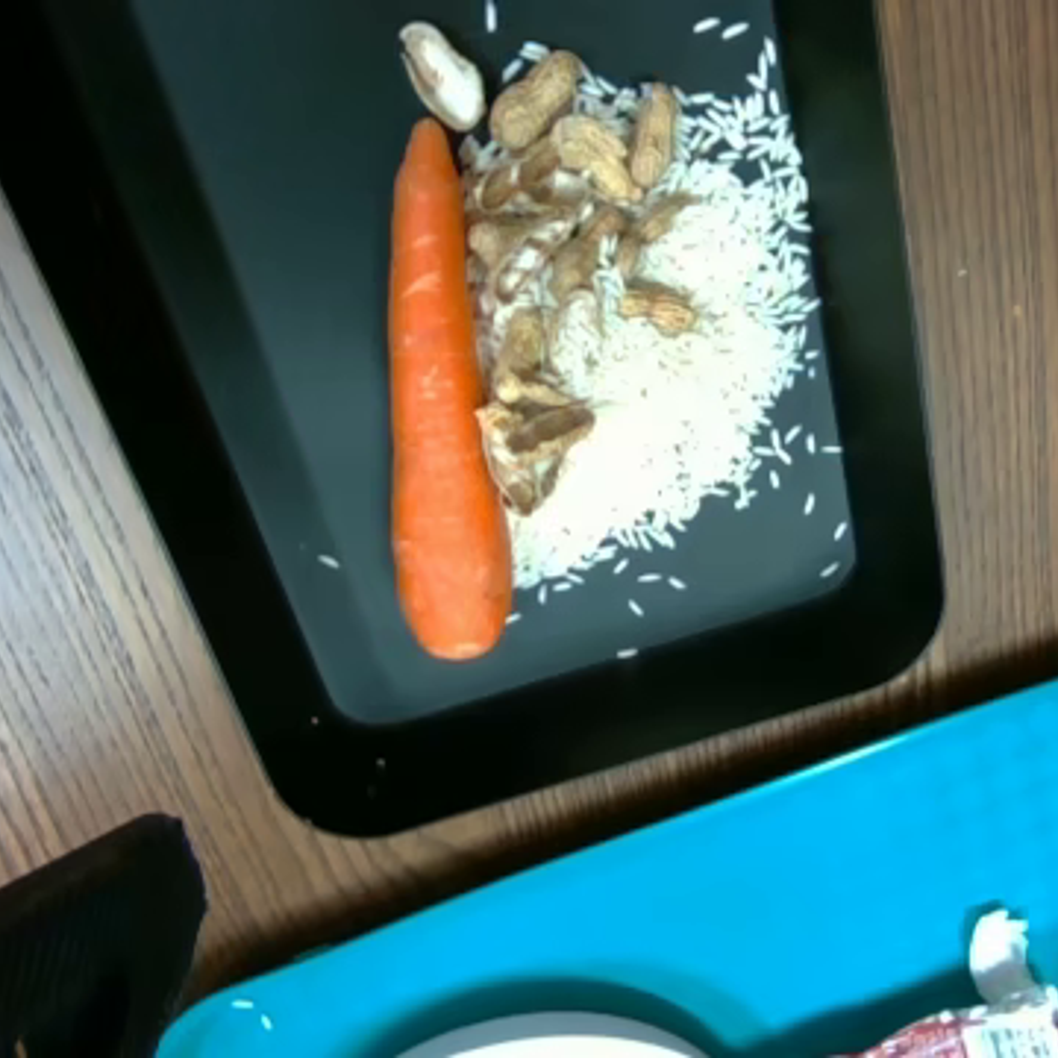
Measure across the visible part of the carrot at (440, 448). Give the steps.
Real span ~ 13.0 cm
Endpoints: (409, 137), (461, 658)
Span in the image = sqrt((461 - 409)**2 + (658 - 137)**2) = 524 px
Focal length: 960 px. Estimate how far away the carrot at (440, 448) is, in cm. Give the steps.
Depth = focal length * real span / span in the image = 960 * 13.0 / 524 = 23.8 cm
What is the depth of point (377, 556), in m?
0.270
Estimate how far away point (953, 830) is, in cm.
34.8
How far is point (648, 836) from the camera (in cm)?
31.4
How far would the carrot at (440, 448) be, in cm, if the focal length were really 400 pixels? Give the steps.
Depth = focal length * real span / span in the image = 400 * 13.0 / 524 = 9.9 cm
